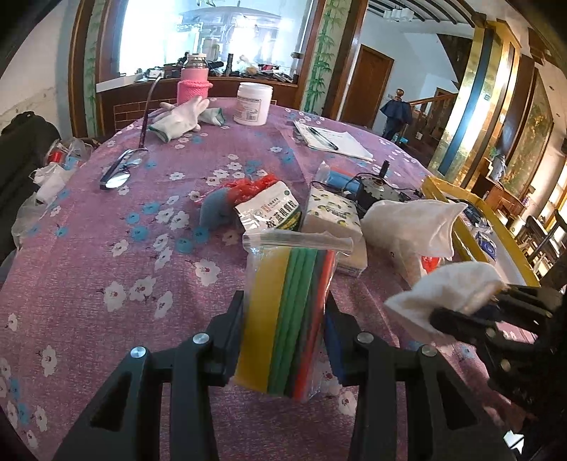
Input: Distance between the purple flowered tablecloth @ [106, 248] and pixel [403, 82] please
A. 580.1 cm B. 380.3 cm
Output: A. 580.1 cm
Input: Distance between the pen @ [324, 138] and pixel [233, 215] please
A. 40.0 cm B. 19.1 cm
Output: A. 40.0 cm
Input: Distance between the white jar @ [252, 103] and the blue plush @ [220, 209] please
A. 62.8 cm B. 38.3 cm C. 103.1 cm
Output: B. 38.3 cm
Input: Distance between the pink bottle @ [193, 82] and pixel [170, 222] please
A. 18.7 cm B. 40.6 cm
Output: B. 40.6 cm
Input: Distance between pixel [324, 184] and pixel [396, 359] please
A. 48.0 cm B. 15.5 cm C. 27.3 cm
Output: C. 27.3 cm
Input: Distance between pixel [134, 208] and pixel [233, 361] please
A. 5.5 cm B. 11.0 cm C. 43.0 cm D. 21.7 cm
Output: D. 21.7 cm
